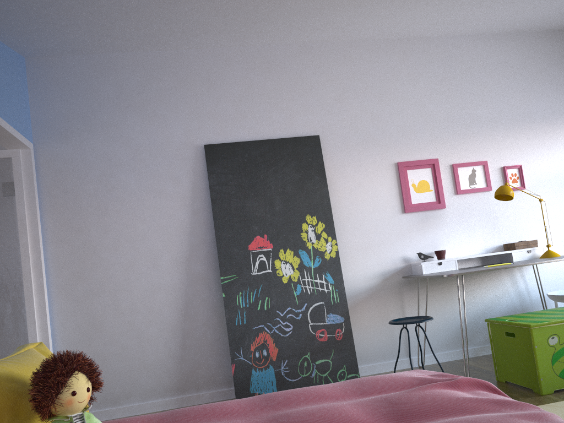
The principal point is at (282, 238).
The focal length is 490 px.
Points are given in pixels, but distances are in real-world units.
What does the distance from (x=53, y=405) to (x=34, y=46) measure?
3166mm

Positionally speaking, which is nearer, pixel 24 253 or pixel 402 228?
pixel 24 253

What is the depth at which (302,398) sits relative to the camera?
5.55ft

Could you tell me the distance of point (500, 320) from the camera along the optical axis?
3188 millimetres

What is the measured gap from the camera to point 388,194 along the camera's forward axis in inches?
163

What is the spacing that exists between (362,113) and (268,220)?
126 cm

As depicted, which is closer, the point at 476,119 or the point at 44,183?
the point at 44,183

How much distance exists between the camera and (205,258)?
12.7ft

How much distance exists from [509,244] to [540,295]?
50cm

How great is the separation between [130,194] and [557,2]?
353cm

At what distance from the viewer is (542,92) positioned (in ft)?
14.7

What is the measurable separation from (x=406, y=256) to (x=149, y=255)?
6.93 ft

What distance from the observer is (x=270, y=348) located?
145 inches

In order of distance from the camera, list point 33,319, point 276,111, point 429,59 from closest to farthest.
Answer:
point 33,319, point 276,111, point 429,59

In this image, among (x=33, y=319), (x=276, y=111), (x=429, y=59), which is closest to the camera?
(x=33, y=319)

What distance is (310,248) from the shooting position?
152 inches

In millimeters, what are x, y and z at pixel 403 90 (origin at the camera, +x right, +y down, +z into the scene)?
(1062, -1297, 4264)

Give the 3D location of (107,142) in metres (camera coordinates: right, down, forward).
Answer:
(-1.37, -0.75, 3.83)

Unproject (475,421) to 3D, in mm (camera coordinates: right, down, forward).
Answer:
(487, 461, 1227)

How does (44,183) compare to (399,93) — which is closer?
(44,183)

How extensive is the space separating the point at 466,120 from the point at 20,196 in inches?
146

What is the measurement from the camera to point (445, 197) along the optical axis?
4.23m

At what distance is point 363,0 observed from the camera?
10.4ft
